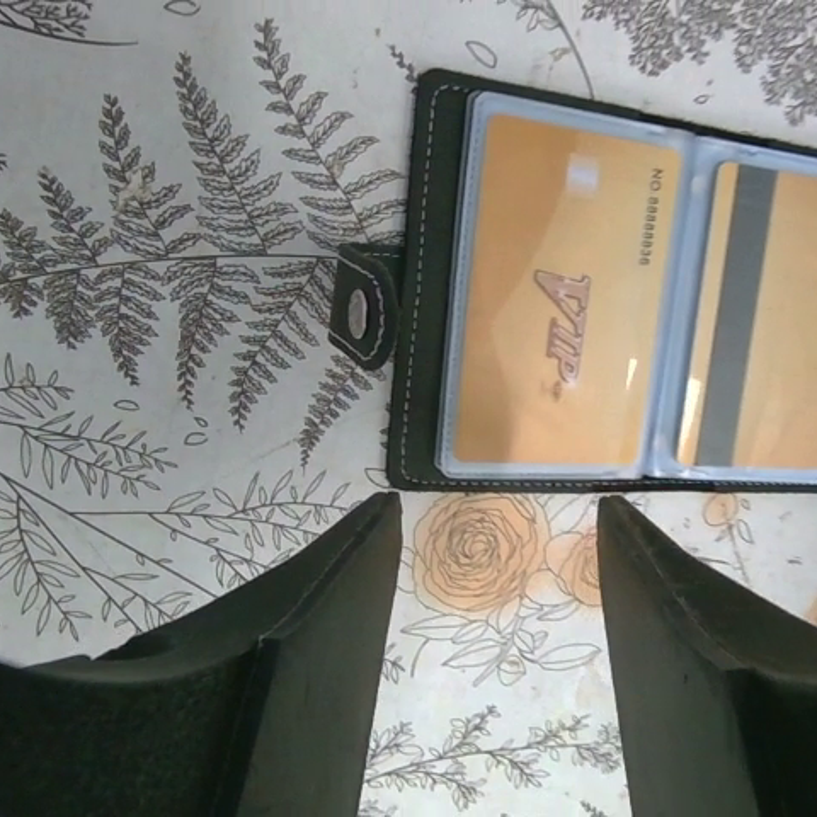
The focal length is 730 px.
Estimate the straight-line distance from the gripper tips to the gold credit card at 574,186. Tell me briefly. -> Looks like 85 mm.
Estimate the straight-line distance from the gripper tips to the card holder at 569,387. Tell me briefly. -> Looks like 55 mm.
